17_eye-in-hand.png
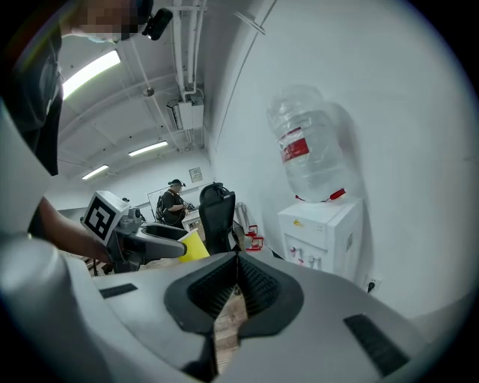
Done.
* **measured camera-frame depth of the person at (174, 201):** 197.4 centimeters
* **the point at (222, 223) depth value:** 99.6 centimeters
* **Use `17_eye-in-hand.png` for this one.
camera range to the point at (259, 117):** 83.0 centimeters
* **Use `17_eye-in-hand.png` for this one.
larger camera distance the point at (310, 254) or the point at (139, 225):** The point at (310, 254)
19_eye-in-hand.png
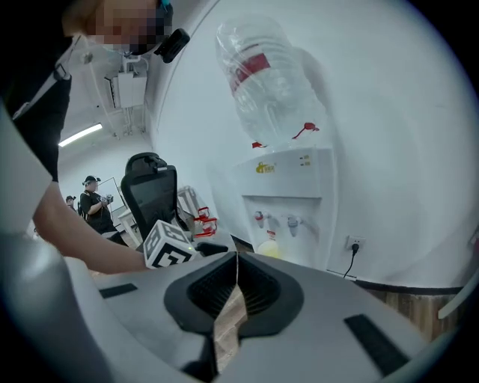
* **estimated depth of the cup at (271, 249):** 39.7 centimeters
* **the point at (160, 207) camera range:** 64.8 centimeters
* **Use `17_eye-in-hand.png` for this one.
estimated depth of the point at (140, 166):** 317.7 centimeters
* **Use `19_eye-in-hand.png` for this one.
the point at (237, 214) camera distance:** 97.7 centimeters
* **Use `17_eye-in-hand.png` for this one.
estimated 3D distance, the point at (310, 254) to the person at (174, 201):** 220.5 centimeters
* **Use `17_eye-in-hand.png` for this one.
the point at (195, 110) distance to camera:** 191.0 centimeters
